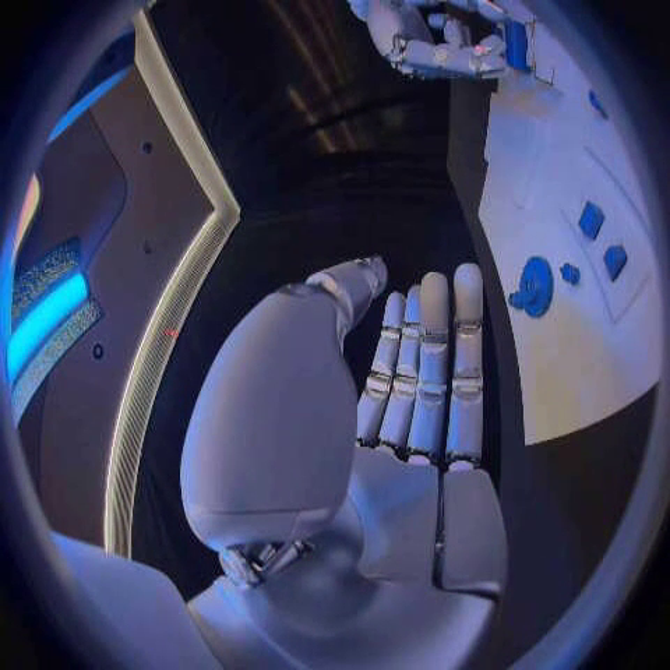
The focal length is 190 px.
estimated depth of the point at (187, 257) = 117.3 centimetres
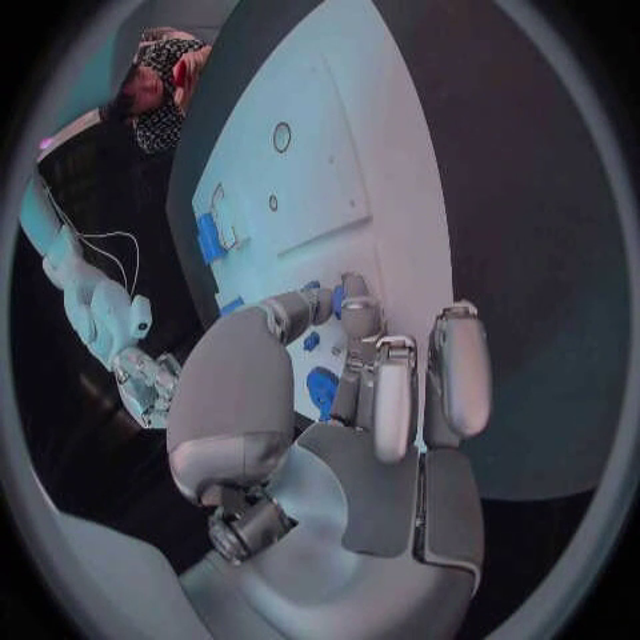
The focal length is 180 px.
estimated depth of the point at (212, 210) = 22.1 centimetres
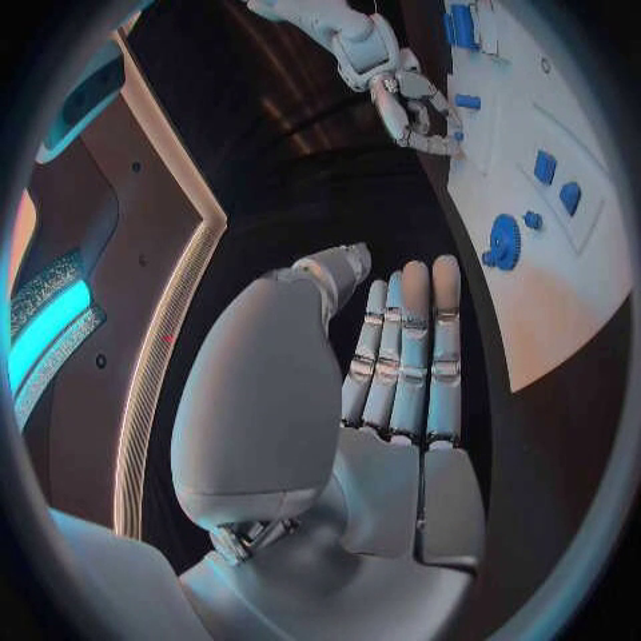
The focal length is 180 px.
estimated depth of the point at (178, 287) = 120.2 centimetres
